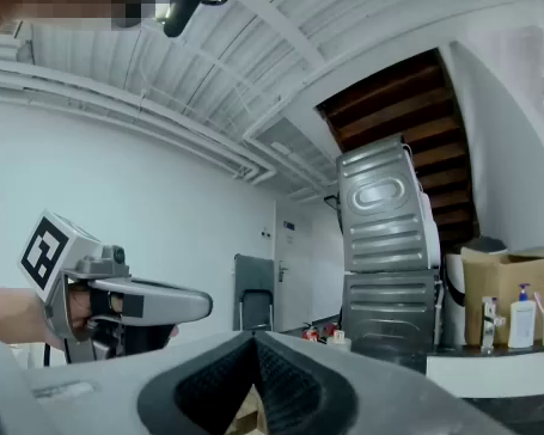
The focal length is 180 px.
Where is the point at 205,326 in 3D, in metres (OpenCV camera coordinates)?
(-0.721, 1.190, 1.671)

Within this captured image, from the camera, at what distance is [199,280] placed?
5.847 feet

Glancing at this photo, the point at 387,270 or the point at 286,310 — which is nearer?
the point at 387,270

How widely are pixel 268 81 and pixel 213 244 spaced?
1.819 m

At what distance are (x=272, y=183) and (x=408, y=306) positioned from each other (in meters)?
2.533

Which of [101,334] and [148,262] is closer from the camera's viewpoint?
[101,334]

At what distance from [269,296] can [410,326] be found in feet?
5.656

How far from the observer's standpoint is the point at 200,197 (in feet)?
6.695

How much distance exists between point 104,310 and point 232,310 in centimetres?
216.2

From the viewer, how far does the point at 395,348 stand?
2.313 feet

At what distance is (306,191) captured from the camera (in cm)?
312.2

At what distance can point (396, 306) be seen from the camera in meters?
0.781

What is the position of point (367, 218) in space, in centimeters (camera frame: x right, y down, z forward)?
(57.9, -0.4, 104.0)

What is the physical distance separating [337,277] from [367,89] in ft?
11.259

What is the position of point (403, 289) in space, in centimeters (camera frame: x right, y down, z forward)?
(68.7, 35.4, 78.5)

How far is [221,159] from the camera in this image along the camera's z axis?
232.5 cm

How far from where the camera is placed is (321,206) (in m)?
3.797

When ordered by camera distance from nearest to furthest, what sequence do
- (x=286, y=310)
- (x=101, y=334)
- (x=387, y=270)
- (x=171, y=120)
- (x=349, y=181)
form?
(x=101, y=334)
(x=387, y=270)
(x=349, y=181)
(x=171, y=120)
(x=286, y=310)

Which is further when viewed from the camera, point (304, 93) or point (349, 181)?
point (304, 93)

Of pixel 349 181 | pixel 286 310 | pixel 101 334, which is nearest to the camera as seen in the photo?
pixel 101 334

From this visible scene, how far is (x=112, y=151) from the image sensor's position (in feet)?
4.804

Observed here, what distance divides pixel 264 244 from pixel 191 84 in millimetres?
2147

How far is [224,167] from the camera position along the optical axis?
2297 mm
